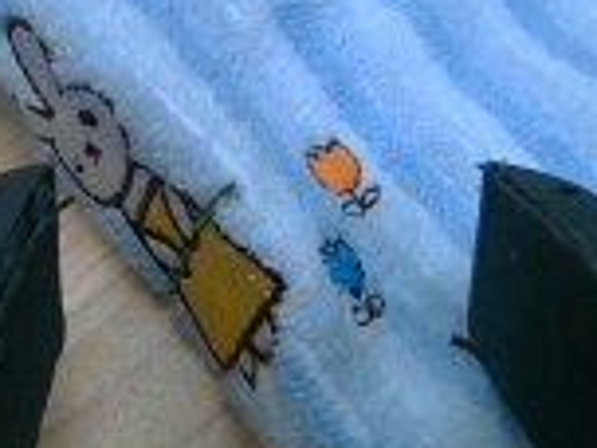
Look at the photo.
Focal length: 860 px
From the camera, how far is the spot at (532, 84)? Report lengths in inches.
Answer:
5.7 in
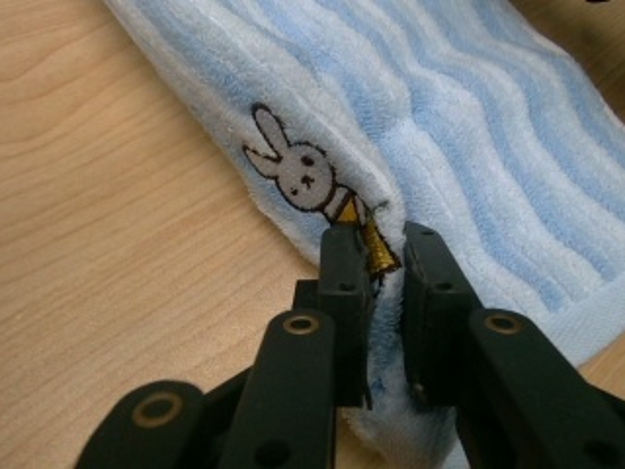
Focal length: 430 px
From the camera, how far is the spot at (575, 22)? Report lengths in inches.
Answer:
7.2 in
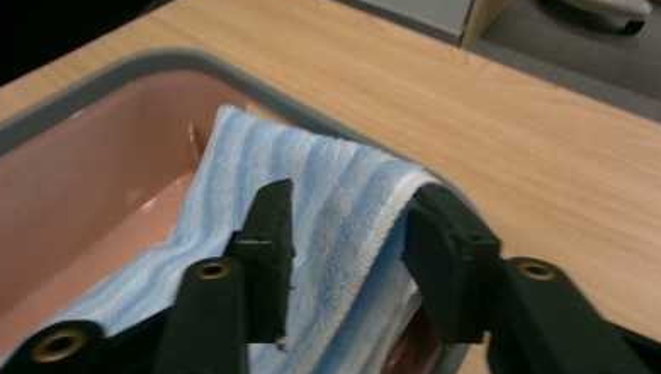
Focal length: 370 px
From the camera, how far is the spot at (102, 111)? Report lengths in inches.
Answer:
7.0 in
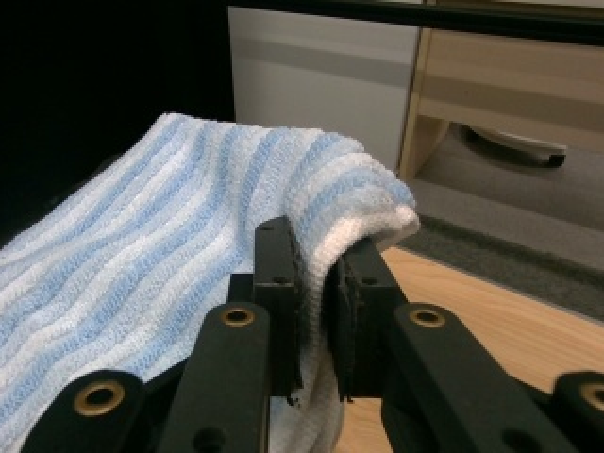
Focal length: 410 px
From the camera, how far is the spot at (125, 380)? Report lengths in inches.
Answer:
2.2 in
